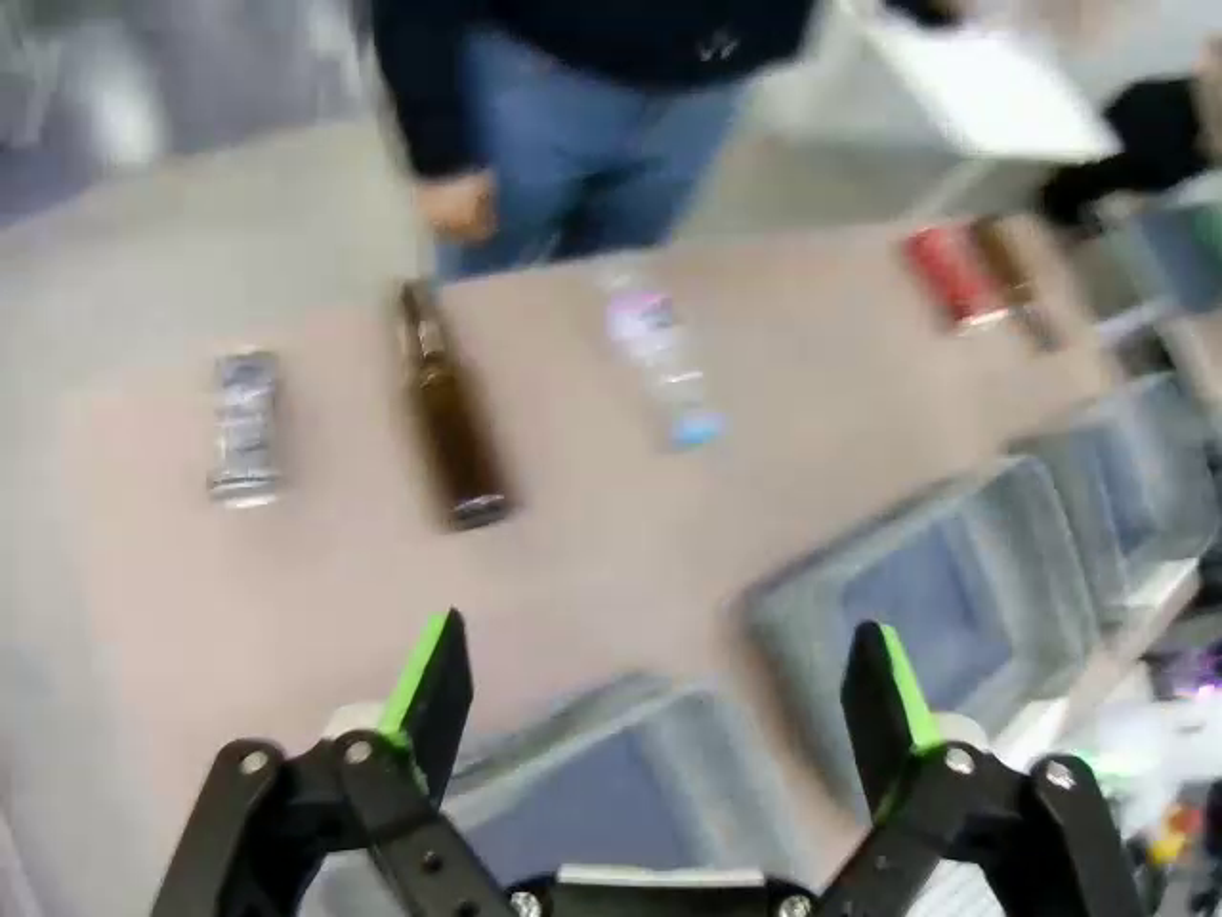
Would a 0.8 inches slot accommodate the brown bottle @ (468, 478) widthwise?
Answer:
No.
Find the distance between the silver can and the camera. Roughly is fine. Use a full sentence.
Answer:
The photo places the silver can at a depth of 18 inches.
